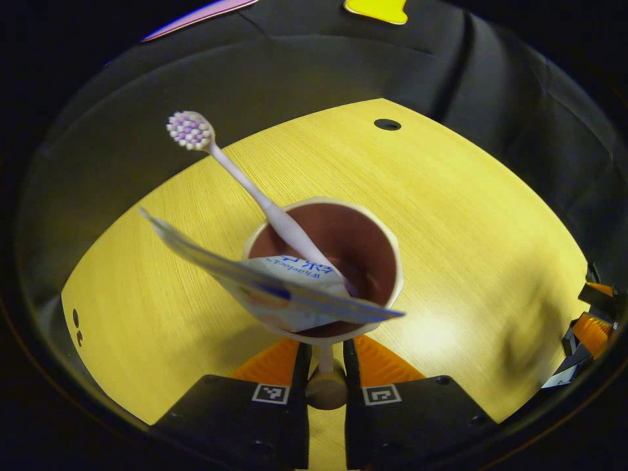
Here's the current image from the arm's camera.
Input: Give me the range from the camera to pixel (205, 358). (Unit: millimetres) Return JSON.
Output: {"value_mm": 166}
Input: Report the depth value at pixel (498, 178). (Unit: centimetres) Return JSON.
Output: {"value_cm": 26.5}
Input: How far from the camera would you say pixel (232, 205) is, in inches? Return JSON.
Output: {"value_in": 10.2}
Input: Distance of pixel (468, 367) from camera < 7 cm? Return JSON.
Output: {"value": false}
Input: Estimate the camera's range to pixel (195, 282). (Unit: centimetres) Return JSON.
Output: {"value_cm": 21.1}
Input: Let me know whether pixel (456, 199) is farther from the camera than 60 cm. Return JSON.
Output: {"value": false}
